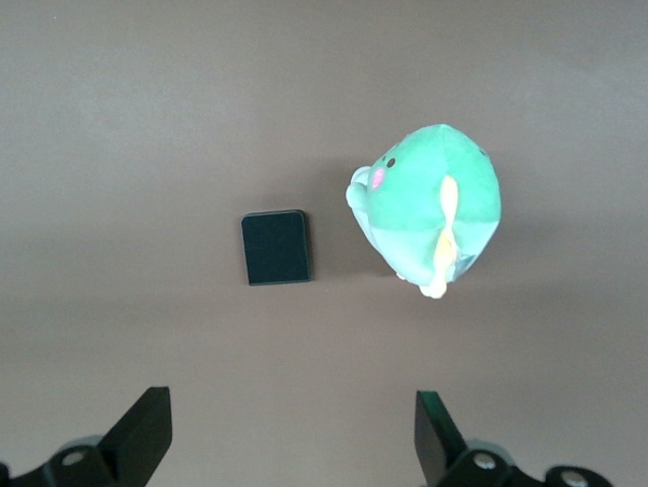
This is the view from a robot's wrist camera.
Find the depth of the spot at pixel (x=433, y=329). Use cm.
49.9 cm
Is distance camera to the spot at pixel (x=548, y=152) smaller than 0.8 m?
yes
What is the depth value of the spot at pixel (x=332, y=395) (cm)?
52.2 cm
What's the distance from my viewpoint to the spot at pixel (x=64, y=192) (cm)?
48.6 cm
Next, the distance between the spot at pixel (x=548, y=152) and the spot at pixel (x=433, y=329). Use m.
0.237 m
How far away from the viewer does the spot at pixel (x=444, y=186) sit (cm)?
29.0 cm
